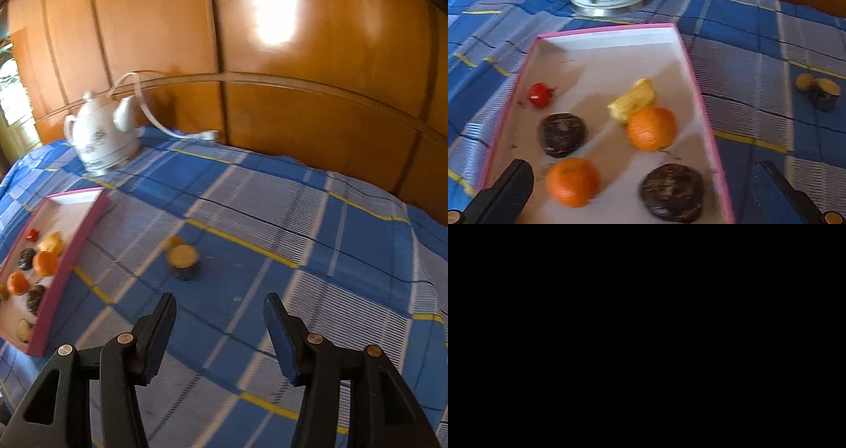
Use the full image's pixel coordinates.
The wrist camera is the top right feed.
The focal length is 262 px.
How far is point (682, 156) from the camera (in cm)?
21.7
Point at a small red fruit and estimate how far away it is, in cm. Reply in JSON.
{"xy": [540, 94], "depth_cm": 25.6}
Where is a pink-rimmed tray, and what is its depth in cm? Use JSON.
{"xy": [722, 178], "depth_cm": 17.1}
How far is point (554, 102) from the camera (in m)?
0.271
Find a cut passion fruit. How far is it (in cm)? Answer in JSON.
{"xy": [823, 93], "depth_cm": 24.6}
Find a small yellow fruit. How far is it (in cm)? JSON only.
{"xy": [805, 81], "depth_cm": 27.1}
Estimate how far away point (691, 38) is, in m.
0.354
